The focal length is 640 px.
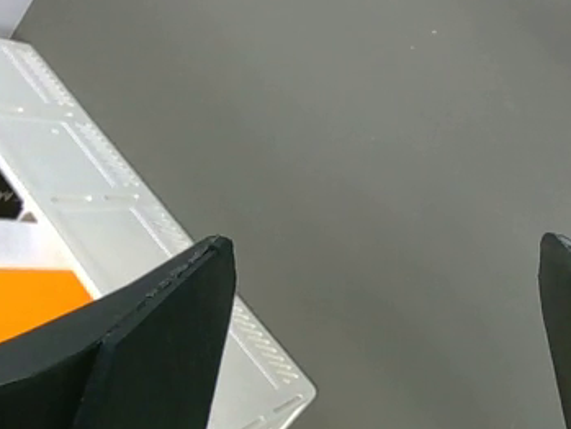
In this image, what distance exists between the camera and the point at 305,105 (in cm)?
36.5

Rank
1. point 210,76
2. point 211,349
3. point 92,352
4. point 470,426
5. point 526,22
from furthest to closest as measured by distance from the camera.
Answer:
1. point 210,76
2. point 470,426
3. point 526,22
4. point 211,349
5. point 92,352

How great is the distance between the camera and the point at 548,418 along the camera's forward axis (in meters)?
0.300

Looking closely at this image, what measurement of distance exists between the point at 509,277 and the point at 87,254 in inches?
8.48

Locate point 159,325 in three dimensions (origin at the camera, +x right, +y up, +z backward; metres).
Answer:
(-0.020, -0.018, -0.108)

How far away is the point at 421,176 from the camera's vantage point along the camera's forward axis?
329 millimetres

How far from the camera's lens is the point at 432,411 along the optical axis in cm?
33.3

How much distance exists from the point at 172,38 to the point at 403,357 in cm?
24.4

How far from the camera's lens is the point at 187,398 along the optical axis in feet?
0.405

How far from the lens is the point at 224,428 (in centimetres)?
30.9

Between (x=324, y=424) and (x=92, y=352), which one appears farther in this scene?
(x=324, y=424)

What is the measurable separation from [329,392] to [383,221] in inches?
4.02

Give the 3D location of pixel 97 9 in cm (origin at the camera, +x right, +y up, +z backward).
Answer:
(-12.8, 14.1, -45.0)

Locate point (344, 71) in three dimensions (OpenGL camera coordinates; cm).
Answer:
(3.3, 7.9, -35.0)

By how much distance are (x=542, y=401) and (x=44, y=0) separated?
423mm

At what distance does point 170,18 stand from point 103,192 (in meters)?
0.118

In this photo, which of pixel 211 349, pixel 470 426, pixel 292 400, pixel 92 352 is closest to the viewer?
pixel 92 352

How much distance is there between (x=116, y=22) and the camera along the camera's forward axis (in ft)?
1.447

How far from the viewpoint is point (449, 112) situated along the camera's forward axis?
0.318 meters

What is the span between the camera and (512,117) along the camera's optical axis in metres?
0.301

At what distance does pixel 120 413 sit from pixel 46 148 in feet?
1.098

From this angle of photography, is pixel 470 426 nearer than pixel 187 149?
Yes

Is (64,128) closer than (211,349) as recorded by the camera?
No
